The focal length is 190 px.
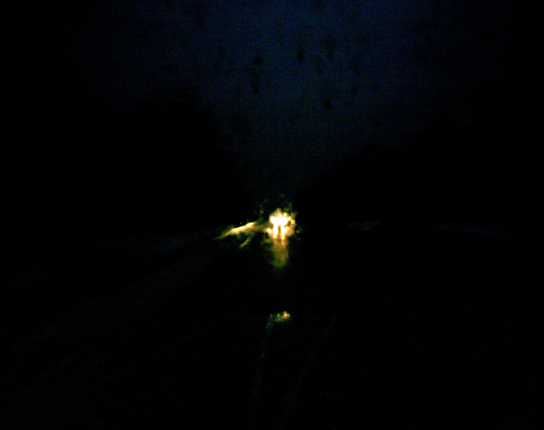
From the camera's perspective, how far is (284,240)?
42.4 ft

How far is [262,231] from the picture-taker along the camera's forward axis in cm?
1989

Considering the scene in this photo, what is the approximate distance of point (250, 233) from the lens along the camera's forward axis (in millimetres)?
16982

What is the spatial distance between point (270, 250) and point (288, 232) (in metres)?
9.92

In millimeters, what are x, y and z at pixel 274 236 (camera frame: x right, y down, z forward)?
(148, 1617, 15702)

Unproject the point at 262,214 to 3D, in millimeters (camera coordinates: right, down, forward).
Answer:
(-3472, -685, 60187)

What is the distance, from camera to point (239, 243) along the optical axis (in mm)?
11184

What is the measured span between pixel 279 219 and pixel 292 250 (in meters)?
23.3

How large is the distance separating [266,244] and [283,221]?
21.4 metres

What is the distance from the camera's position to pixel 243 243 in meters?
11.6

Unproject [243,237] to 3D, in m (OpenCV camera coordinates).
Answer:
(-2.10, 1.42, 13.64)

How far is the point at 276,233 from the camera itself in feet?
60.4

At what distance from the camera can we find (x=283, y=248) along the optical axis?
9627 millimetres

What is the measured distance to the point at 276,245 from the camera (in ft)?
36.5

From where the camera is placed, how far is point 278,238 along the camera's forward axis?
14.5m
